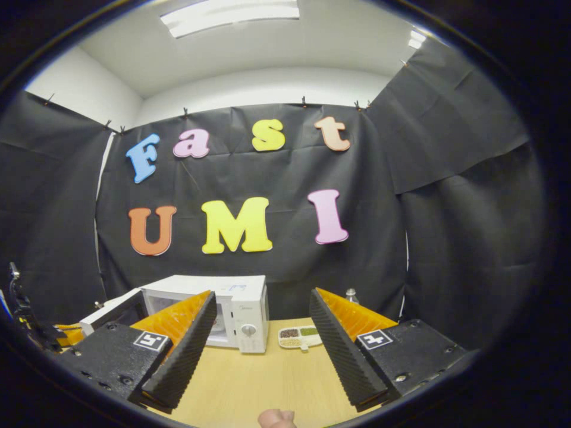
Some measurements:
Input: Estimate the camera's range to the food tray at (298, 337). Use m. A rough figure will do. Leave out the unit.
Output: 0.55
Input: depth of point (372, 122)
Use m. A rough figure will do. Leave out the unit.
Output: 1.06
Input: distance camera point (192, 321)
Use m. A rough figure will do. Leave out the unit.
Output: 0.09
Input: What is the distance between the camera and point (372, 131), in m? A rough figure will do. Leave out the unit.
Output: 1.05
